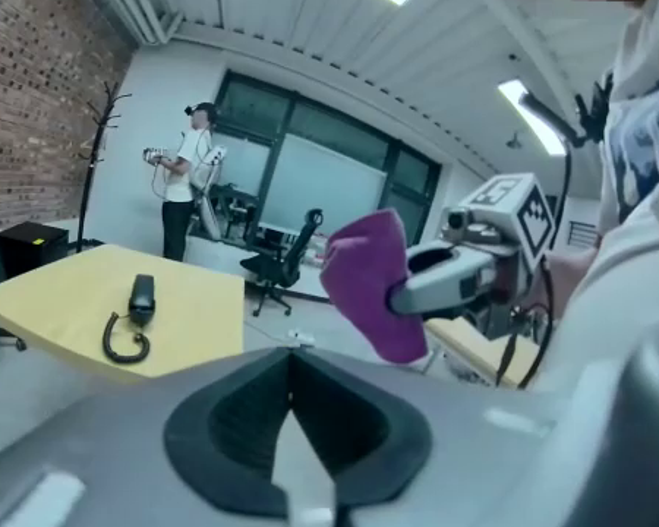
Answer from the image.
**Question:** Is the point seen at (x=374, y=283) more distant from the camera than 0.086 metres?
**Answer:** yes

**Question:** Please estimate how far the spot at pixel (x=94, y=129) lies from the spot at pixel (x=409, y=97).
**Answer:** 3.7 metres

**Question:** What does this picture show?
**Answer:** A wide-angle view of a workspace where a gripper holds up a purple cloth near a yellow table with a black handset on it, while a person in a cap stands in the background.

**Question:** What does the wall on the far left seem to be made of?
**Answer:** It seems to be made of bricks.

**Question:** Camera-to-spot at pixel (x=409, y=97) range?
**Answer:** 2.3 metres

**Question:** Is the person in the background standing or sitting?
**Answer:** The person is standing.

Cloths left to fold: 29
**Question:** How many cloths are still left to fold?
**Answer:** There are 29 cloths left to fold.

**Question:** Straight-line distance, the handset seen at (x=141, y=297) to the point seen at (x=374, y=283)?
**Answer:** 0.5 metres

